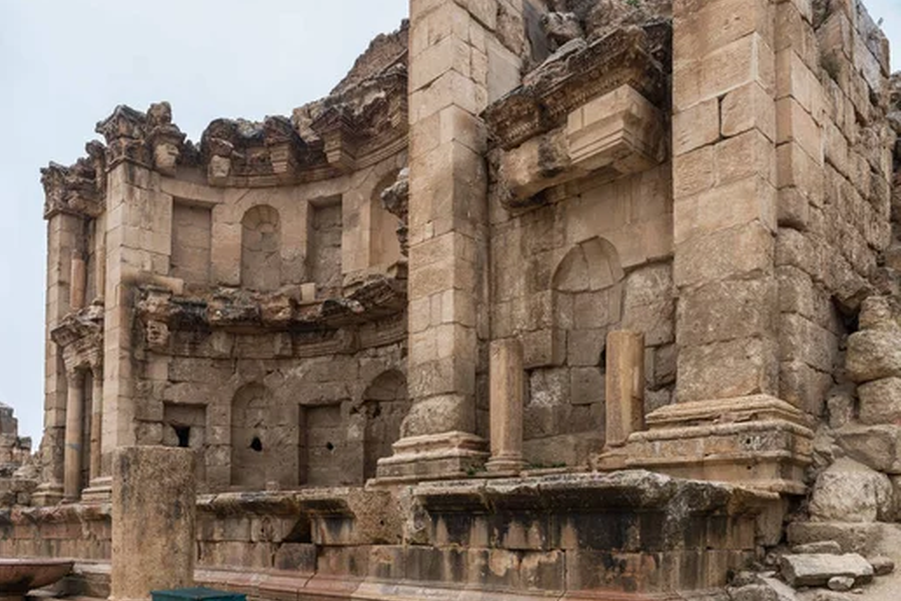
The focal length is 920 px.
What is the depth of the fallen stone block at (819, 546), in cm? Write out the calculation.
Endpoints: (791, 548), (842, 548)
Real size ≈ 37.9 cm
Size in the image = 842 − 791 = 51 px
Depth = focal length × real size / size in the image = 920 × 37.9 / 51 = 683.7 cm
